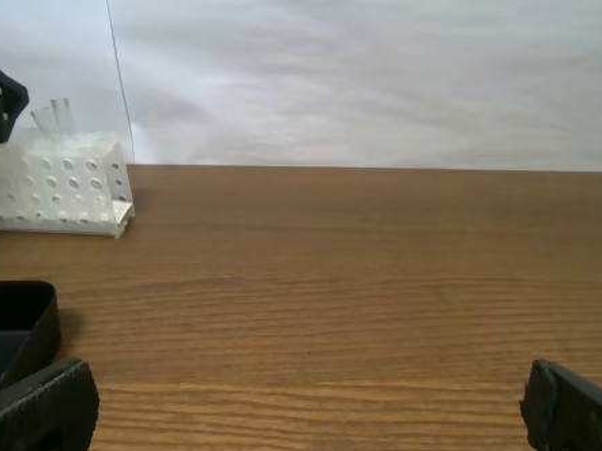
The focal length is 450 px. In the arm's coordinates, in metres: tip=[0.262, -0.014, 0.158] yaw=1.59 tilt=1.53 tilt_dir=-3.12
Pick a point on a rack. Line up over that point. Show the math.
Rack: at (30, 184)
Where the gripper would land: below the image
Error right in the image: about -0.276 m
Error up in the image: about 0.331 m
Image right, in the arm's axes = (cos(yaw), sin(yaw)) = (cos(1.59), sin(1.59)) = (-0.019, 1.000)
Image up, in the arm's axes = (-sin(yaw), cos(yaw)) = (-1.000, -0.019)
Move = error right * image right + error up * image up = -0.276 * (-0.019, 1.000) + 0.331 * (-1.000, -0.019) = (-0.326, -0.282) m
Goal = tip + move = (0.262, -0.014) + (-0.326, -0.282) = (-0.064, -0.296) m
Length of the move = sqrt((-0.326)^2 + (-0.282)^2) = 0.431 m
Lined up before the move (within 0.02 m)? 0.431 >= 0.02, so no
